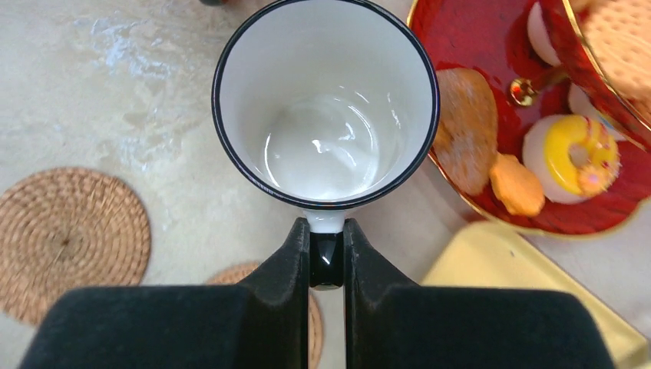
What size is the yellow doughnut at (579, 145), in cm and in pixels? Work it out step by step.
Actual span ≈ 6.0 cm
Opposite edges: (580, 116), (580, 195)
Apparent span = 195 − 116 = 79 px
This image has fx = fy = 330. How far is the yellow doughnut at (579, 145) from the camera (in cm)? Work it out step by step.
Depth = focal length × actual span / apparent span = 330 × 6.0 / 79 = 25.1 cm
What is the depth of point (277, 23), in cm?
13.4
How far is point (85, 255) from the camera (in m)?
0.224
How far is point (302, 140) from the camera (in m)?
0.161
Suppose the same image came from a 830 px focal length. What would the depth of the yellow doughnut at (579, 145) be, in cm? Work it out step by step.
Depth = focal length × actual span / apparent span = 830 × 6.0 / 79 = 63.0 cm
